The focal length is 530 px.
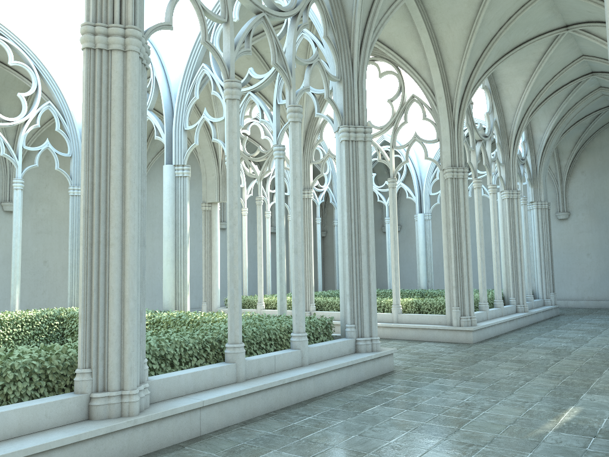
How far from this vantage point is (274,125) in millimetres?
9975

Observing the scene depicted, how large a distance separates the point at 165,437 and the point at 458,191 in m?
9.37

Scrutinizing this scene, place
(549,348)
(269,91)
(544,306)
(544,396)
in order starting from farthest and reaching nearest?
(544,306) → (269,91) → (549,348) → (544,396)

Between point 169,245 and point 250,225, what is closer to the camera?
point 169,245

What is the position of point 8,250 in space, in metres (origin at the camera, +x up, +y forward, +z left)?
(-0.69, 16.40, 9.22)

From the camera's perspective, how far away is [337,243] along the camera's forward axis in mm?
23756

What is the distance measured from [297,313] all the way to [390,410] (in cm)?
187

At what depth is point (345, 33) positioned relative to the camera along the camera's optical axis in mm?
8878

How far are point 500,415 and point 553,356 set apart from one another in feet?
15.4

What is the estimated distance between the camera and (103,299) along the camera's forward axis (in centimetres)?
491

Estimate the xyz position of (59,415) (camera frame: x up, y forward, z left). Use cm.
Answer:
(-160, 453, 211)

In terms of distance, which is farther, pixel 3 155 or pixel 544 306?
pixel 544 306

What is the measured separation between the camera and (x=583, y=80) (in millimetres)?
16684

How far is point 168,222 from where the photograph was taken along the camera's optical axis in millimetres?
11375

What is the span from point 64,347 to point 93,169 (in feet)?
6.10

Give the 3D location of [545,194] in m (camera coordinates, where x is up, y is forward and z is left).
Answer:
(1.22, 19.12, -8.72)

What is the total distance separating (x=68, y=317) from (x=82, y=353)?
8105mm

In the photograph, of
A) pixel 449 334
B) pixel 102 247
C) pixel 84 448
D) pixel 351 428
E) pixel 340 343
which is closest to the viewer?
pixel 84 448

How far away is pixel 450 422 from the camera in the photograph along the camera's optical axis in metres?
5.67

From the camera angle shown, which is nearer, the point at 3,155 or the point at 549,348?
the point at 549,348

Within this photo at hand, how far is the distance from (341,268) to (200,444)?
436 cm

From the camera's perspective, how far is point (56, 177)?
17835 mm

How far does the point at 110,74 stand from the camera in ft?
16.7
